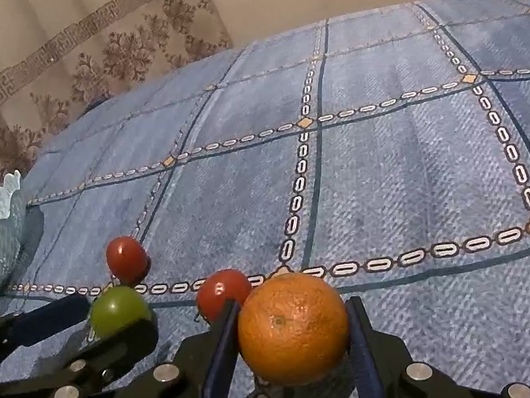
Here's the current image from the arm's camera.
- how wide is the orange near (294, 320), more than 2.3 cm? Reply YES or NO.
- YES
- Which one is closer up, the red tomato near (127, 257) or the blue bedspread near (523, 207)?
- the blue bedspread
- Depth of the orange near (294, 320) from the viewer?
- 10.1 cm
